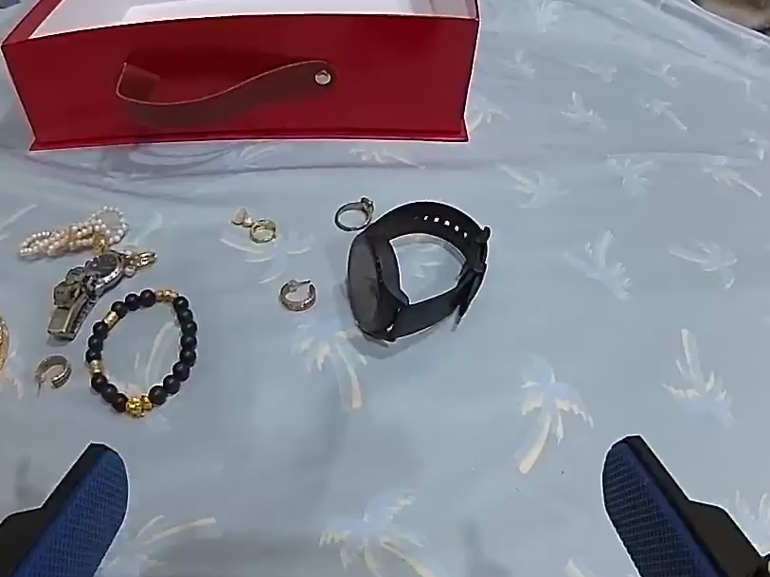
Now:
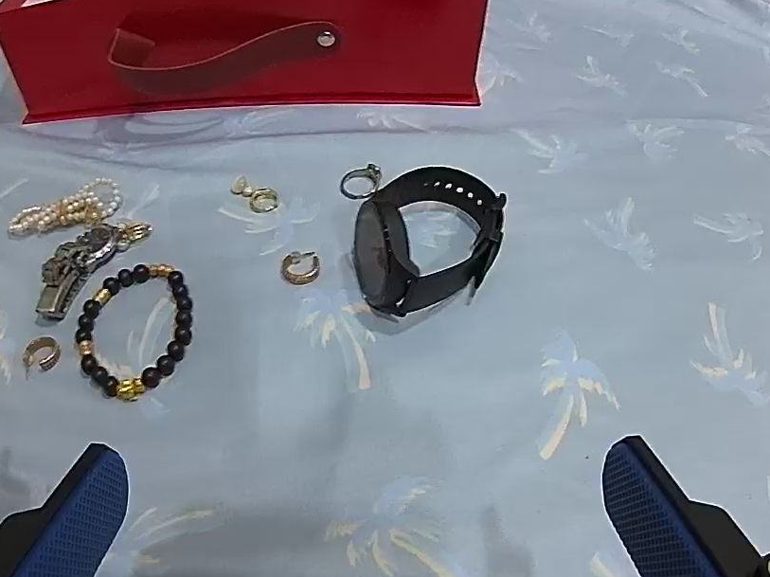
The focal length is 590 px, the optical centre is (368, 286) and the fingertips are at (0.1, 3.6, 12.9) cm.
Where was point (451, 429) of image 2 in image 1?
[435, 447]
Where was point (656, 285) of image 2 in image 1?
[631, 313]
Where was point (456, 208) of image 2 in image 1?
[443, 241]
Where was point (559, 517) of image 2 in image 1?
[535, 528]
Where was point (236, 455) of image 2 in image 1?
[234, 469]
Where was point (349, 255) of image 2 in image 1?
[343, 284]
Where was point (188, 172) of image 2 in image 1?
[191, 203]
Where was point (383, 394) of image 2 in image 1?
[373, 414]
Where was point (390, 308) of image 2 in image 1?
[381, 334]
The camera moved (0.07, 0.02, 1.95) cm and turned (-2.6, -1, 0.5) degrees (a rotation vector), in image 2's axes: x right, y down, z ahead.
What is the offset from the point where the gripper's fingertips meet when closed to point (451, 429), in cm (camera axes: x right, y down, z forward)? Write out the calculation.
Match in image 1: (435, 447)
Lens distortion: too large to triangulate
Depth by eye ≈ 22.1 cm
Right of the camera ≈ 3.2 cm
Down from the camera ≈ 5.5 cm
From the fingertips = (right, down, depth) - fingertips = (3.2, 5.5, 22.1) - (0.1, 3.6, 12.9) = (3.1, 1.9, 9.2) cm
Between the fingers? no
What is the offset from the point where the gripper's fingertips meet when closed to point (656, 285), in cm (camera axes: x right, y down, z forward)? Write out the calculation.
Match in image 1: (631, 313)
Lens distortion: too large to triangulate
Depth by eye ≈ 27.0 cm
Right of the camera ≈ 14.4 cm
Down from the camera ≈ 0.0 cm
From the fingertips = (right, down, depth) - fingertips = (14.4, 0.0, 27.0) - (0.1, 3.6, 12.9) = (14.3, -3.6, 14.1) cm
Between the fingers? no
